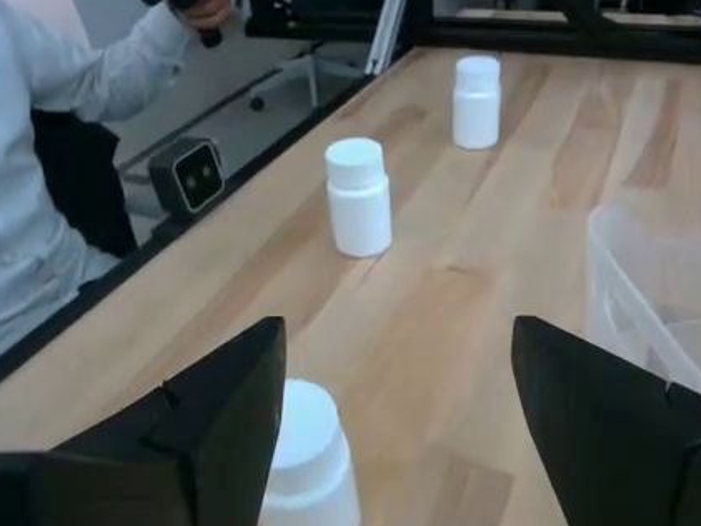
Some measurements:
Operator: Taking horizontal pixel position as a number rising toward the right, does the bottle at (x=357, y=182) score higher than the white cap at (x=475, y=67)?
Robot: No
Operator: When swapping the bottle at (x=357, y=182) and the white cap at (x=475, y=67), which object travels toward the right of the frame: the white cap at (x=475, y=67) or the bottle at (x=357, y=182)?
Robot: The bottle
Operator: Which is nearer to bumping into the bottom border of the picture: the white cap at (x=475, y=67) or the bottle at (x=357, y=182)?
Robot: The bottle
Operator: In OpenGL-style texture coordinates with v = 0 at the bottom of the image, which has the smaller v, the white cap at (x=475, y=67) or the bottle at (x=357, y=182)?
Robot: The bottle
